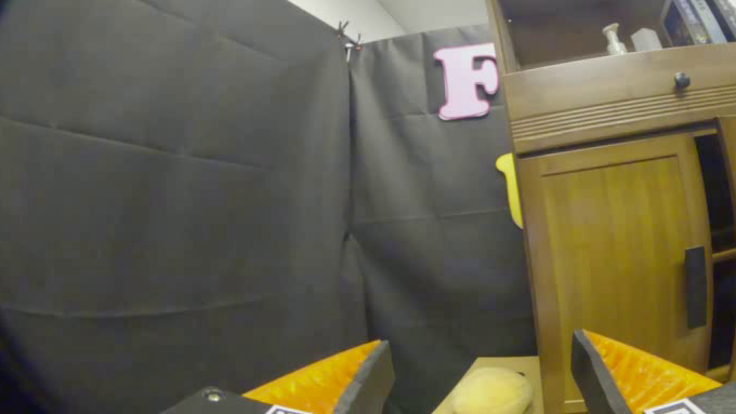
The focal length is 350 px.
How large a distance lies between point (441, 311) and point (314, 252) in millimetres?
533

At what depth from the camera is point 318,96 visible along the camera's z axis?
1.437 metres

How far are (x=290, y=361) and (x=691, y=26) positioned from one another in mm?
1576

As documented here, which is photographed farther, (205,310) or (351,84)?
(351,84)

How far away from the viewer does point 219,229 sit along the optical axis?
1.014m

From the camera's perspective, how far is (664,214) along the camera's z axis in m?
0.351

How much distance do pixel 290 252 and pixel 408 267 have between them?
1.471ft

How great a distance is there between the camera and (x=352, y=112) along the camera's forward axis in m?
1.483

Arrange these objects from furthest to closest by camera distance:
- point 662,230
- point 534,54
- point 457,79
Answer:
point 457,79 > point 534,54 > point 662,230

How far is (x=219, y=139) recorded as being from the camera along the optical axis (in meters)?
1.058

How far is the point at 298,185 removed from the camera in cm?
127.9

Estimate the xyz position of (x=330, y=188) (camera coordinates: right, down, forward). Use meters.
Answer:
(-0.153, -0.080, 1.397)

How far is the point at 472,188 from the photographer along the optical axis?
120.2cm

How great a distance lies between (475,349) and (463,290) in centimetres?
29.0

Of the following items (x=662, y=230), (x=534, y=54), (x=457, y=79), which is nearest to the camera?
(x=662, y=230)

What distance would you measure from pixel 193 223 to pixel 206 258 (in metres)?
0.121

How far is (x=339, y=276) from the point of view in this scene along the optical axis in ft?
4.344

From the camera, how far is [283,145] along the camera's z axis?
1258 mm

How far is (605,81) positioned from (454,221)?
0.880 meters

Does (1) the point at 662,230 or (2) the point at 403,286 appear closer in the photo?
(1) the point at 662,230

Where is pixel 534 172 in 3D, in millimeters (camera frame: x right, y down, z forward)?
(240, -55, 458)

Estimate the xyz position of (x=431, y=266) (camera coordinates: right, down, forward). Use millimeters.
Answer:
(228, 257, 1275)

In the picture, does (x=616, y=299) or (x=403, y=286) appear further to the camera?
(x=403, y=286)
